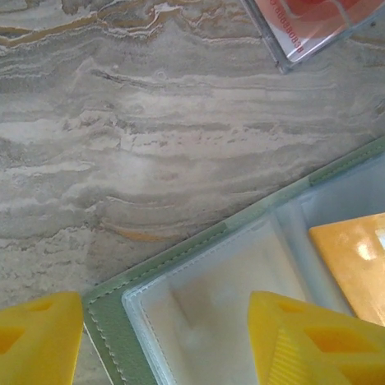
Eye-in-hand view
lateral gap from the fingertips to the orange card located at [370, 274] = 7.5 centimeters to the right
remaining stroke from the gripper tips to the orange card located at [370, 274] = 2.3 centimeters
